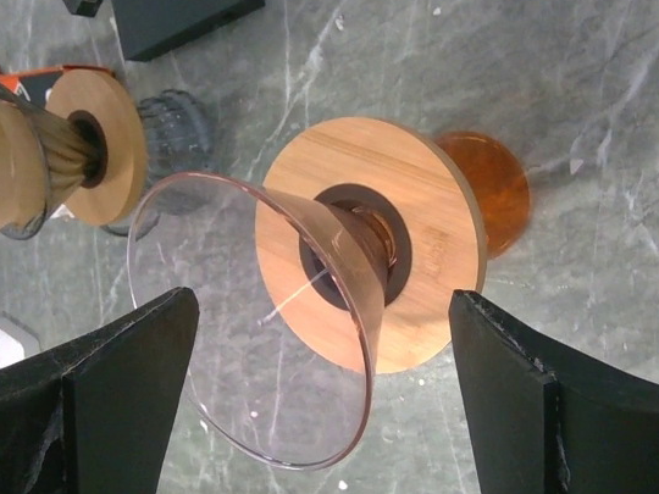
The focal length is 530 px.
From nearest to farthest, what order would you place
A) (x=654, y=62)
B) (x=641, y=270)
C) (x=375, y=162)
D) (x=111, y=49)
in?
(x=375, y=162) → (x=654, y=62) → (x=641, y=270) → (x=111, y=49)

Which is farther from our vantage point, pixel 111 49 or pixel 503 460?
pixel 111 49

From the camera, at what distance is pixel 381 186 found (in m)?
0.232

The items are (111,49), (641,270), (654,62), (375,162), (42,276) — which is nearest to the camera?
(375,162)

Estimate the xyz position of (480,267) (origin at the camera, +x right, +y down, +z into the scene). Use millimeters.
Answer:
(62, 8, 216)

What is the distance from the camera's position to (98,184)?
410mm

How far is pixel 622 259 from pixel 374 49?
0.216 meters

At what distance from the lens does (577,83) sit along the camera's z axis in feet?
0.995

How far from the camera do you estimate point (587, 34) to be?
0.295m

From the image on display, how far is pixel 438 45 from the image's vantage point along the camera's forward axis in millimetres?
346

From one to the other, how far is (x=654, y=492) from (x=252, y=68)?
0.434 metres

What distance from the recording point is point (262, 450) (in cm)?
19.6

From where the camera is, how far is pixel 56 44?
23.35 inches

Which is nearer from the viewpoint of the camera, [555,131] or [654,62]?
[654,62]

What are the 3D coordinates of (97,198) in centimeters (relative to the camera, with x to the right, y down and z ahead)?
(-18.1, -3.8, 41.5)

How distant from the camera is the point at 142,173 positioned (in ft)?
1.287

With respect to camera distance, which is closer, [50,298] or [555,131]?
[555,131]

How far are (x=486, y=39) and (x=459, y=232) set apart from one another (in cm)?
17.4

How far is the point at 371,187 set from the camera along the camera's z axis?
0.769 feet

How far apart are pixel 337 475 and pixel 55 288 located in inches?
17.85

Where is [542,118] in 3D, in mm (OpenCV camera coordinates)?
(131, -79, 318)

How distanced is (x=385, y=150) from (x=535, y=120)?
0.473ft

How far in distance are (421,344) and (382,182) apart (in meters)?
0.074
